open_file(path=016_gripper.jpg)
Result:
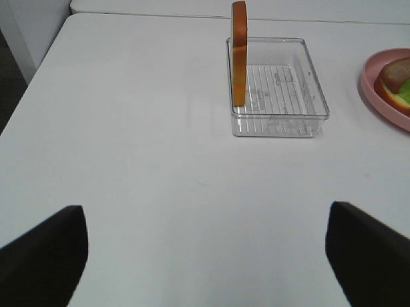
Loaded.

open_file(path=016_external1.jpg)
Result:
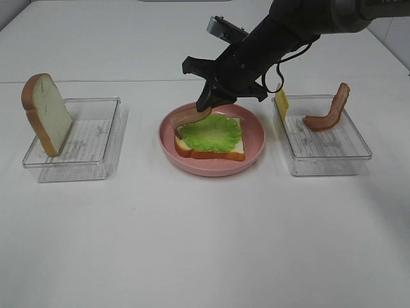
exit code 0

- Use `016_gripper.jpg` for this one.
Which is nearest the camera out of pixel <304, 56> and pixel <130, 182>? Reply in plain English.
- Pixel <130, 182> sits closer.
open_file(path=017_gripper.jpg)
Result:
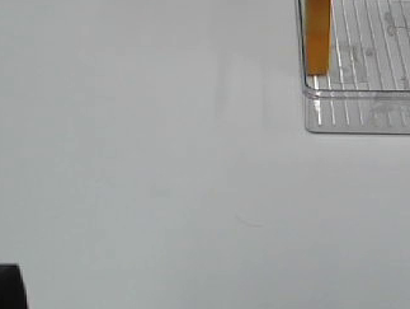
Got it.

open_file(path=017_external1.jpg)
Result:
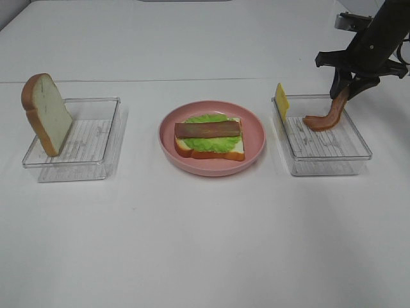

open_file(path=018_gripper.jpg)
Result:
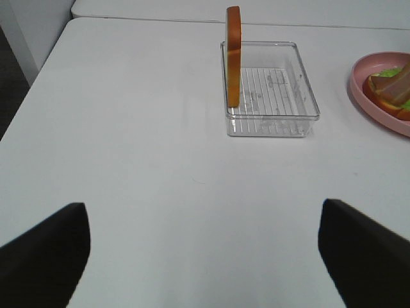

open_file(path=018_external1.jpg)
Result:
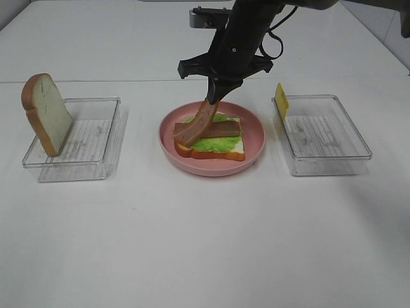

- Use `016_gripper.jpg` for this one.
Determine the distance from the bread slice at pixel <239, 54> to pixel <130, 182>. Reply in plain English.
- 22.4 cm
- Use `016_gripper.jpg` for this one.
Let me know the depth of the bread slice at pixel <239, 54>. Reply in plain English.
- Roughly 44.6 cm.
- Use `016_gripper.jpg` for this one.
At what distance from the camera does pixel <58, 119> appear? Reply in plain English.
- 48.7 cm, roughly.
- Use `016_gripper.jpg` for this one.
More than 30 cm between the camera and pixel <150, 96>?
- Yep
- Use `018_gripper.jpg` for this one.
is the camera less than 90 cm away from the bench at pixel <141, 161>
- Yep
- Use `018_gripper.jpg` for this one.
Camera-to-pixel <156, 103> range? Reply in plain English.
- Estimated at 52.1 cm.
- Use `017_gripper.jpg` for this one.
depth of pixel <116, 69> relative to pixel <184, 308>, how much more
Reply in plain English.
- That's about 14.0 cm.
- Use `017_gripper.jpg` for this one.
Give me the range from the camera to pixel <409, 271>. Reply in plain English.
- Roughly 39.6 cm.
